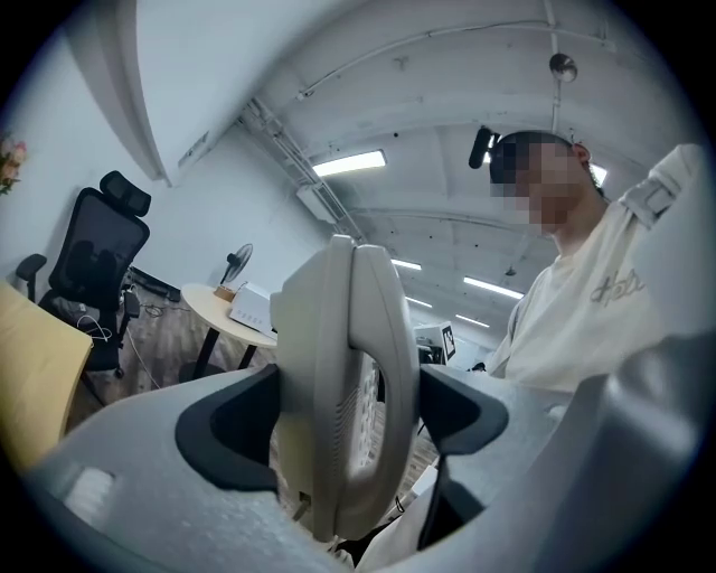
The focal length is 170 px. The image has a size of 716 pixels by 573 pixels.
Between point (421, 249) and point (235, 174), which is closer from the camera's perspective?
point (235, 174)

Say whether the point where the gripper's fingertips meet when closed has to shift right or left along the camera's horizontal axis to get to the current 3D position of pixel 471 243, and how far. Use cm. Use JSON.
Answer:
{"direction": "right", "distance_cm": 224.3}

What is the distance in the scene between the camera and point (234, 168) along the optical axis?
2118 millimetres

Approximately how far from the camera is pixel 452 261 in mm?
3753

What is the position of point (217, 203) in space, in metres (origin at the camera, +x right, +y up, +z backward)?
(-2.283, 1.340, -2.146)

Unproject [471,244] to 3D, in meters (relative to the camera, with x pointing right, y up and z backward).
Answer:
(2.270, 0.799, -2.935)

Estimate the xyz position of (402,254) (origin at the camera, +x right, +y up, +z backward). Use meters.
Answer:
(1.269, 0.848, -4.617)

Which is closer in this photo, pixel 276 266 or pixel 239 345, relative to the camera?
pixel 239 345

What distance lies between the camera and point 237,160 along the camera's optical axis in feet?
6.879

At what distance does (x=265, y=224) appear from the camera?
9.670 ft

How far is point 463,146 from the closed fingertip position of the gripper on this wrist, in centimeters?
246.3

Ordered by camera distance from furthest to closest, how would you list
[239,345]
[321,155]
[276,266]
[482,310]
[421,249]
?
[482,310] > [421,249] > [276,266] > [321,155] > [239,345]

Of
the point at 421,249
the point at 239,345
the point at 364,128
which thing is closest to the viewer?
the point at 364,128

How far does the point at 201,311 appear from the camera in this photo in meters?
0.800

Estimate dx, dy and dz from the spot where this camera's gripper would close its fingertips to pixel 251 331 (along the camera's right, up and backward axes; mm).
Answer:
(-715, -262, -892)

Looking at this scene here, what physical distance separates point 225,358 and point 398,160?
11.096 feet

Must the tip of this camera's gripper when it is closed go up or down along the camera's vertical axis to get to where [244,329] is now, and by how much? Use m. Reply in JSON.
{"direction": "down", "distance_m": 0.241}

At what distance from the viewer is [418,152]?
179.7cm

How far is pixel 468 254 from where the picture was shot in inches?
127.53

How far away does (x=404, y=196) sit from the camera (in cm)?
263.0

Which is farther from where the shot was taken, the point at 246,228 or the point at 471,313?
the point at 471,313

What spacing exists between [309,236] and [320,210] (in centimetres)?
76.2

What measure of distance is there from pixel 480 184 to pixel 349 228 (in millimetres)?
2802

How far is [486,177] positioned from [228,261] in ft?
12.638

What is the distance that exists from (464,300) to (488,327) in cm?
190.9

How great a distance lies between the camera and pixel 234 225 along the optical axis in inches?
98.31

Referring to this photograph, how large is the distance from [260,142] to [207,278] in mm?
2553
